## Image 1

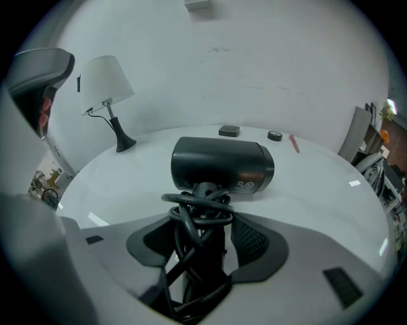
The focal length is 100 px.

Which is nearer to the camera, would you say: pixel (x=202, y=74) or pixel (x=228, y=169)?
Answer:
Pixel (x=228, y=169).
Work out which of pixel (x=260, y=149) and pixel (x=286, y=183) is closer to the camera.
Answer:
Pixel (x=260, y=149).
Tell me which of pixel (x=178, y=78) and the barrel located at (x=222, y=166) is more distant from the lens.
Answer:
Pixel (x=178, y=78).
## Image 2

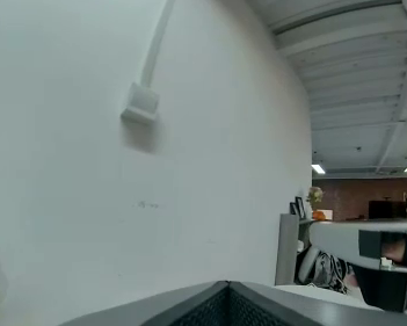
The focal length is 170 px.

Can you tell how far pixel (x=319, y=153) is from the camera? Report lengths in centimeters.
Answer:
~379.7 centimetres.
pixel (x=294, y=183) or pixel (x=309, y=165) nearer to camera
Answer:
Pixel (x=294, y=183).
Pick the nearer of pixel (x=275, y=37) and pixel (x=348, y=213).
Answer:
Pixel (x=275, y=37).
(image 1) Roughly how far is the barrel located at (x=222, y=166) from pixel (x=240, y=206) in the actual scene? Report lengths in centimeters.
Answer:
~7.3 centimetres.
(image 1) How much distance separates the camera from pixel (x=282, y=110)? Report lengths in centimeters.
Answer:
~33.0 centimetres.
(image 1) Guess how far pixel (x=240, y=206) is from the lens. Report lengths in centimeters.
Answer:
~13.2 centimetres.
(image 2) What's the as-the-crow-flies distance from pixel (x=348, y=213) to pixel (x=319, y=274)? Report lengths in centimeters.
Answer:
~463.0 centimetres.
